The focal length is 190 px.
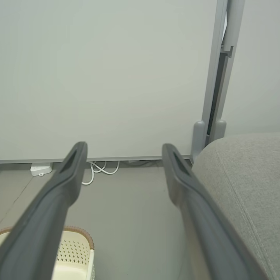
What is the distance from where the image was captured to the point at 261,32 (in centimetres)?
57.9

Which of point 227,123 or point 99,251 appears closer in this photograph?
point 99,251

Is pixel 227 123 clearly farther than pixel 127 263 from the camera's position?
Yes

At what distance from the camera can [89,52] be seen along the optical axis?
605mm

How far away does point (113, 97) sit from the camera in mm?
689

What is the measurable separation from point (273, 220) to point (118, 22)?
1.975ft

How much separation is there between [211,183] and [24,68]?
2.234ft

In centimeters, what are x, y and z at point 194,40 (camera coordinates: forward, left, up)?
(59.3, -16.5, 30.9)

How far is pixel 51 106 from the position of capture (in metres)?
0.702

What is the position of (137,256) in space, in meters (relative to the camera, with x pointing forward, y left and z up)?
(0.565, 0.009, -0.346)

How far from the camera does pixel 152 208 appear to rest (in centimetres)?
71.0

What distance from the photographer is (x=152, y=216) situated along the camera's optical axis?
67.9cm

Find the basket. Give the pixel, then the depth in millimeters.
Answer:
[69,253], 505 millimeters

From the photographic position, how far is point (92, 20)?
557 millimetres

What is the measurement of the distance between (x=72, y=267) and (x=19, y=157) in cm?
56.1

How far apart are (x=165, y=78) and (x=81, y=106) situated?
0.324 m

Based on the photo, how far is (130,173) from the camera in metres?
0.868

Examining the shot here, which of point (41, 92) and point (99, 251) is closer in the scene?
point (99, 251)
